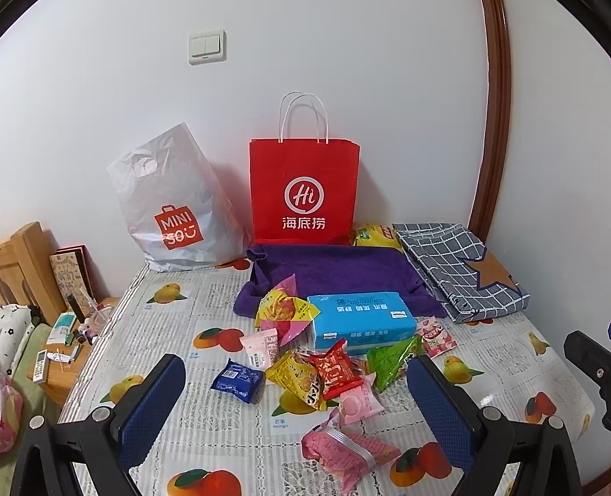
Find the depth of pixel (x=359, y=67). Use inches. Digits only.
21.2
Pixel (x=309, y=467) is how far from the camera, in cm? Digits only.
21.3
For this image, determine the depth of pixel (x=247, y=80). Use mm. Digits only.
528
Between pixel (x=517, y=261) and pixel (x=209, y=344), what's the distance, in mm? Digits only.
803
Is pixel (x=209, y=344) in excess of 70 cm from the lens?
No
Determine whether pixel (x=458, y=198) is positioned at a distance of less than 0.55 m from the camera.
No
